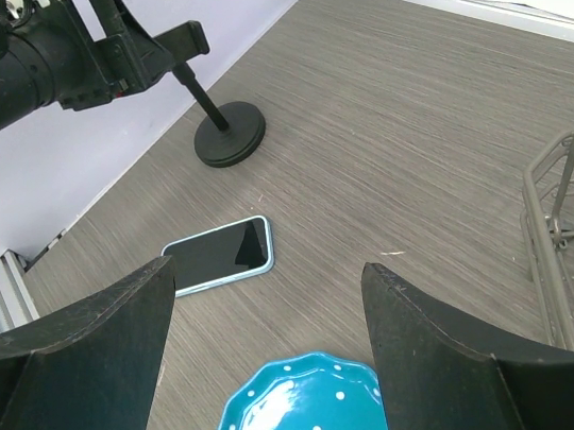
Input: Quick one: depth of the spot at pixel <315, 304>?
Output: 44.4 centimetres
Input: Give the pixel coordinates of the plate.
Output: <300, 425>
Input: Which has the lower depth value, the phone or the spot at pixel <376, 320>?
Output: the spot at pixel <376, 320>
